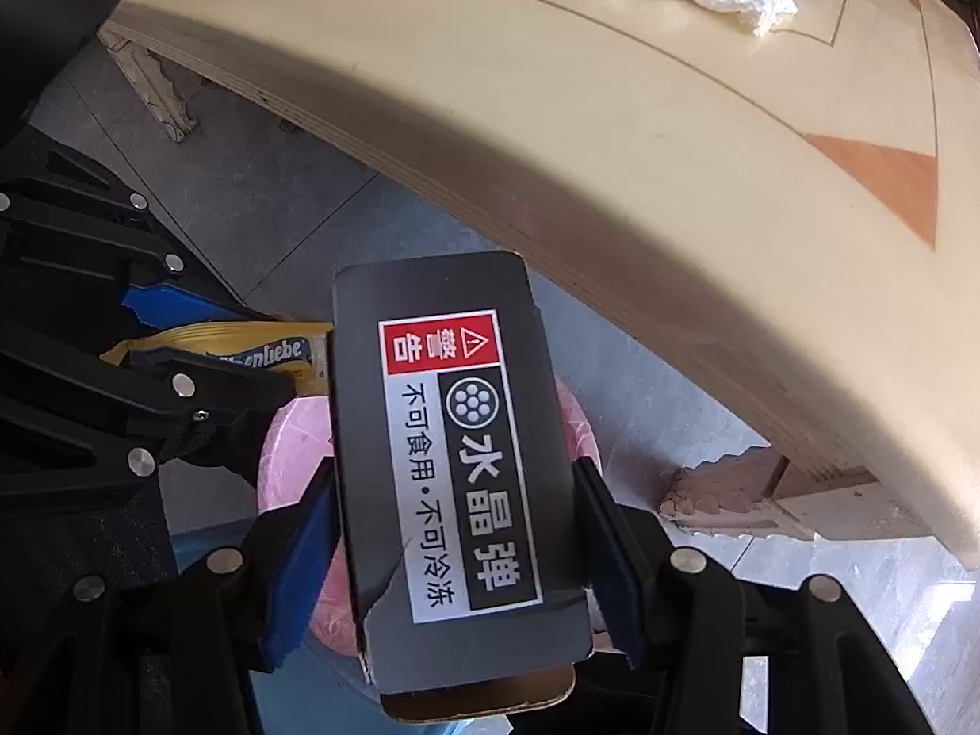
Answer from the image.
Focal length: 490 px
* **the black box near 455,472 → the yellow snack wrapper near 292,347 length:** 80 mm.
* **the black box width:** 50 mm.
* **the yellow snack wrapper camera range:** 155 mm.
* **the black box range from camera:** 101 mm.
